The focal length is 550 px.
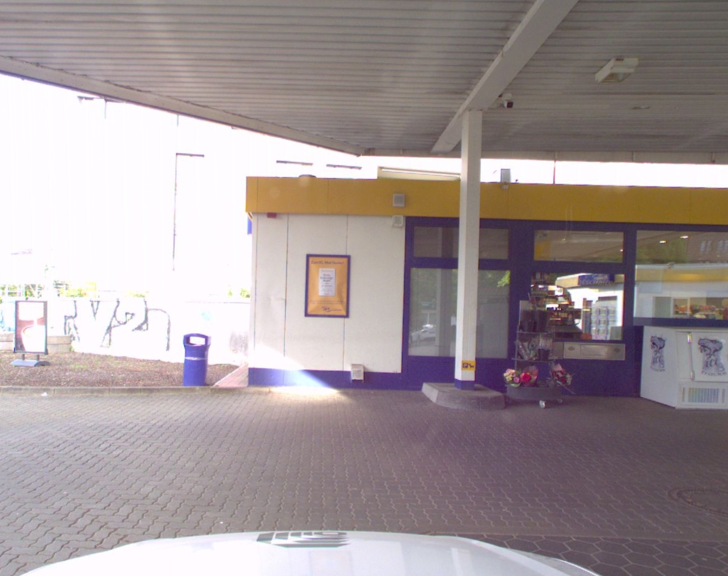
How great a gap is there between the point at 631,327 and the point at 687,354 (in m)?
1.05

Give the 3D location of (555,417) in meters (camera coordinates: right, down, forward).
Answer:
(2.53, 1.74, 7.74)

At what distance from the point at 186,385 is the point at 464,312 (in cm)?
480

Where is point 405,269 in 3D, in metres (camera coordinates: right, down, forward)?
(0.64, -0.31, 9.53)

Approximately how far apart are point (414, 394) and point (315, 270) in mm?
2605

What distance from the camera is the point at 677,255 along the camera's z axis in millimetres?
14159

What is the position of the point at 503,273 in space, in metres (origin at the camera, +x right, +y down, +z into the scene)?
(2.29, -0.22, 9.77)

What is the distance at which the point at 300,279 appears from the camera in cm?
933

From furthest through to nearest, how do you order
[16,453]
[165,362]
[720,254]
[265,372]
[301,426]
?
[165,362] > [720,254] > [265,372] > [301,426] > [16,453]

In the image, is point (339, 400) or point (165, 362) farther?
point (165, 362)

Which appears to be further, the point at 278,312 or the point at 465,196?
the point at 278,312

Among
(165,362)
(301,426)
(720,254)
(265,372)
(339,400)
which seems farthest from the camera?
(165,362)

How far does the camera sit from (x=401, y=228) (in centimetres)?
956

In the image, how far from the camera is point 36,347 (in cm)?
1203

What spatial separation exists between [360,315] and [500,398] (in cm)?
260

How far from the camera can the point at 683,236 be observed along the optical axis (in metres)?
11.1

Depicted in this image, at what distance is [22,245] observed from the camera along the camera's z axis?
17.5 meters

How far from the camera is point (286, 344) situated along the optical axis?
30.3ft

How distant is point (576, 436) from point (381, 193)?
4.79m

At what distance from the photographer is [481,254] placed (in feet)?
31.8

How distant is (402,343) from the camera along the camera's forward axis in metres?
9.46

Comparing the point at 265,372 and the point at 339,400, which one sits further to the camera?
the point at 265,372

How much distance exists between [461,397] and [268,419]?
9.24 feet
